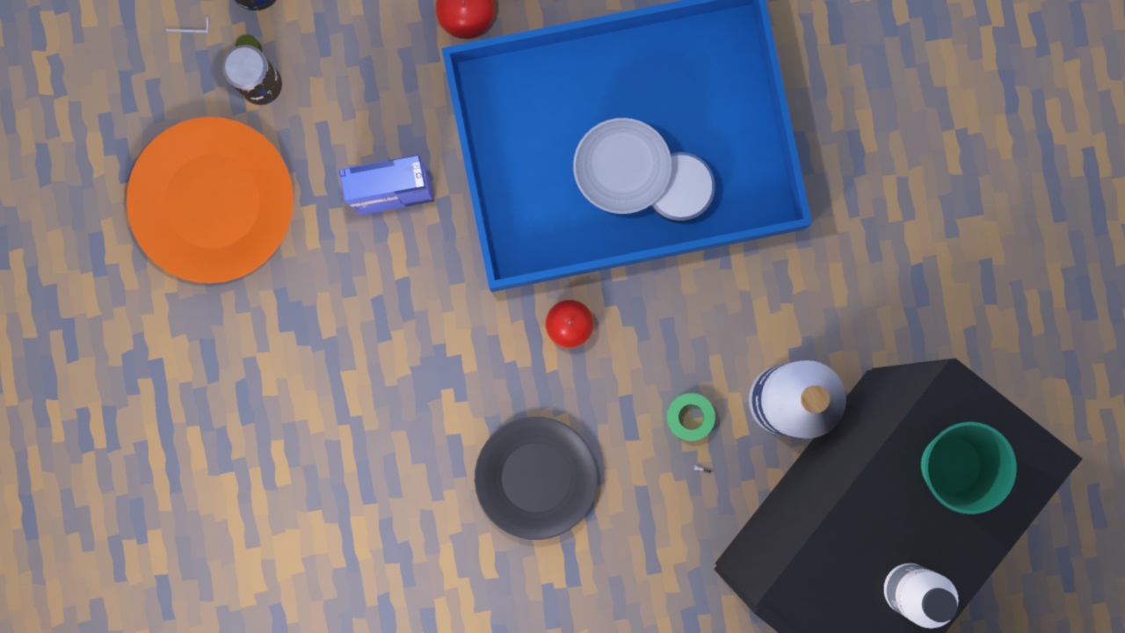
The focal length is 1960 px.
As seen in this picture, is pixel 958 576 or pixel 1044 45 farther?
pixel 1044 45

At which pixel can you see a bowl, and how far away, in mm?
(622, 165), 2421 mm

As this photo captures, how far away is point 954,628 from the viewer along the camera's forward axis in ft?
7.994

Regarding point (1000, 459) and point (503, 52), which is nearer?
point (1000, 459)

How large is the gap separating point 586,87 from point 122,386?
27.18 inches

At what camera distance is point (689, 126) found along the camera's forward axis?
246.2 centimetres

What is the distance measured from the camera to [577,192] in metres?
2.459

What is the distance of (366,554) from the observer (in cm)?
244.1

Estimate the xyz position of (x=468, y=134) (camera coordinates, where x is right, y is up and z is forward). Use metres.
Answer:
(-0.119, 0.228, 2.462)

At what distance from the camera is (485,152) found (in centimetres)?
246.1

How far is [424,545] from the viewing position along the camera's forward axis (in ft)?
8.011

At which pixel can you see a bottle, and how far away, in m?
(921, 595), 1.785 m

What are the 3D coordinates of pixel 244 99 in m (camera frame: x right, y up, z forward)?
(-0.399, 0.272, 2.467)

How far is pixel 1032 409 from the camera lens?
8.034ft

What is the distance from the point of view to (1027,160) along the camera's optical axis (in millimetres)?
2463

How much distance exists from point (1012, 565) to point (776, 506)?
1.149 ft

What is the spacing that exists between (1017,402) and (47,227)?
123.2 cm

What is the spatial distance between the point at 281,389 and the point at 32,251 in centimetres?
35.8
